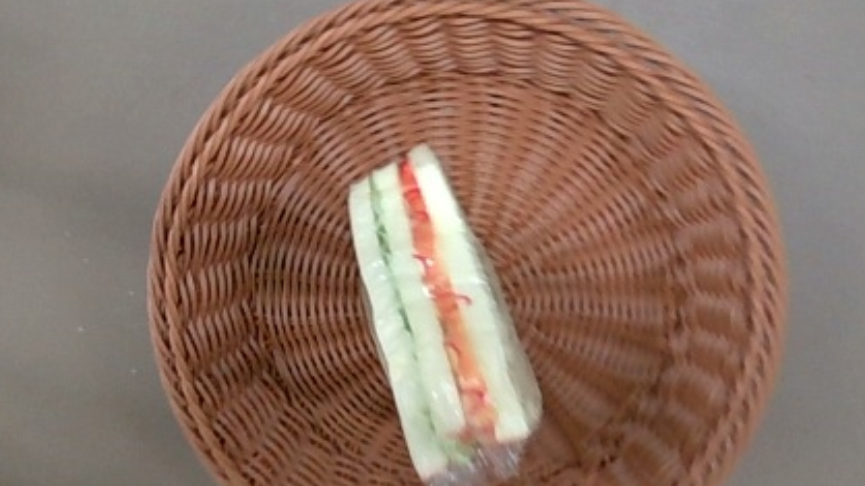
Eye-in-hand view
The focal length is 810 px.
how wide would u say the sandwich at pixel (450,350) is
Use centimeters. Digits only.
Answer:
5.6
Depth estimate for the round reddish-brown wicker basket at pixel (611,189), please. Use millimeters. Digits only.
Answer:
398
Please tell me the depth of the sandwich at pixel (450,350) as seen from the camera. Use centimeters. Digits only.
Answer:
32.2
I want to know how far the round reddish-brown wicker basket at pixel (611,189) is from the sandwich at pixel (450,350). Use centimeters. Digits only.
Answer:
13.1
